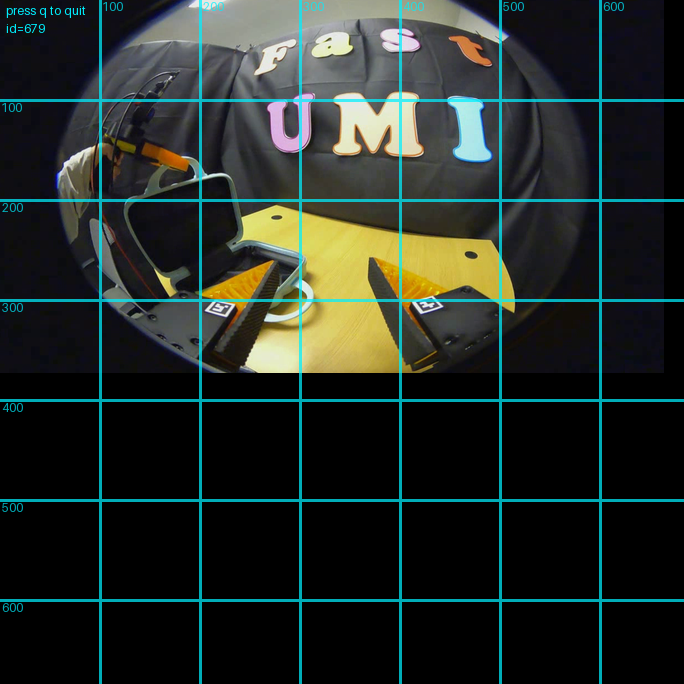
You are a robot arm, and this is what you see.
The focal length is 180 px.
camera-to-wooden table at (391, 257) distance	517mm
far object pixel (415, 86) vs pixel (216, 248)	pixel (415, 86)
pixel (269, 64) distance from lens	793mm
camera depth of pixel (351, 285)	390mm
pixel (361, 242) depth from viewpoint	618mm
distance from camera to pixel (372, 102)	652mm
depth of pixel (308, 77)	721mm
